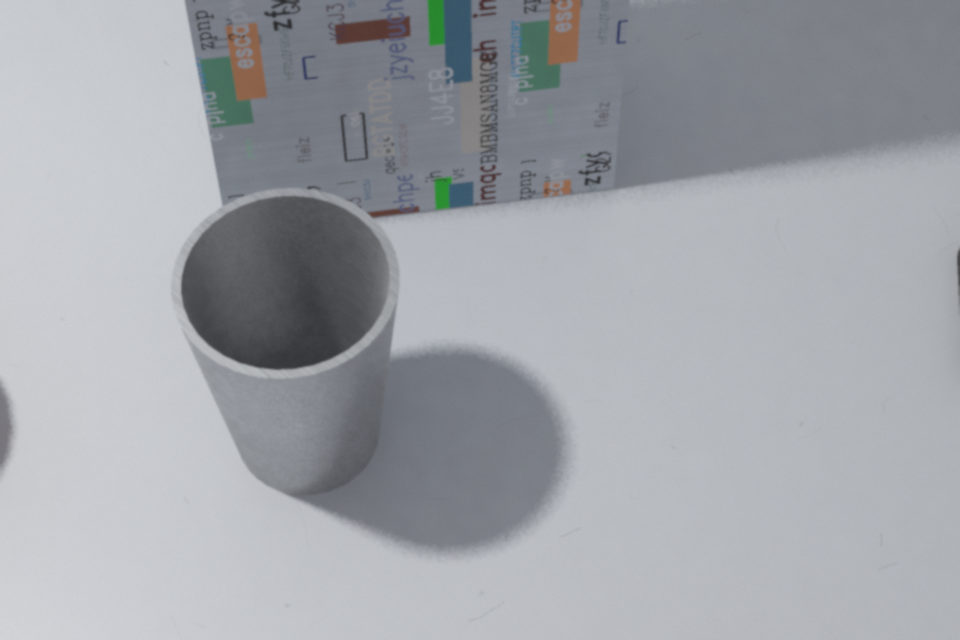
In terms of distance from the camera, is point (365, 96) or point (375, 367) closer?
point (375, 367)

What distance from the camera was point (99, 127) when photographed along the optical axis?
30.97 inches

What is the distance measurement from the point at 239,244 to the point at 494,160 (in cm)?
11.9

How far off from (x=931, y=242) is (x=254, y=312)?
24.7cm

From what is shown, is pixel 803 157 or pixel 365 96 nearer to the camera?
pixel 365 96

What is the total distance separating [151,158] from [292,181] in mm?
70

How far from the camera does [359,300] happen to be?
2.232 feet

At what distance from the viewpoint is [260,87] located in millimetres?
692

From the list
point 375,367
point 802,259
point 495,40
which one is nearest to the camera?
point 375,367

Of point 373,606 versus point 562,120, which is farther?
point 562,120

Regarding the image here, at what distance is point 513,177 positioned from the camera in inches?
29.72

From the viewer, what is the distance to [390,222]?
763mm

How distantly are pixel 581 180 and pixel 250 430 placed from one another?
17.1 centimetres

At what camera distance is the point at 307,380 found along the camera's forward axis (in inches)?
24.50

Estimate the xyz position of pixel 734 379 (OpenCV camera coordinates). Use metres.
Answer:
(0.088, 0.021, 0.726)

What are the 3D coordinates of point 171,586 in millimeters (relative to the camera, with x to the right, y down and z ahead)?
(-101, 87, 685)

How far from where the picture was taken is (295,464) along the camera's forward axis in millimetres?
679

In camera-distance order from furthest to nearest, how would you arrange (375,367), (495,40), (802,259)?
1. (802,259)
2. (495,40)
3. (375,367)

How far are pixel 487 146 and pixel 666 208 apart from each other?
0.243ft

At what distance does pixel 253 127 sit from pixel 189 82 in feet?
0.32

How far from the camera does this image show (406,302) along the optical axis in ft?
2.44

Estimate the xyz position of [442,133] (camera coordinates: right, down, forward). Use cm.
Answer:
(-1.3, -6.4, 72.7)

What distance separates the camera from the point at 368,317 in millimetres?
681
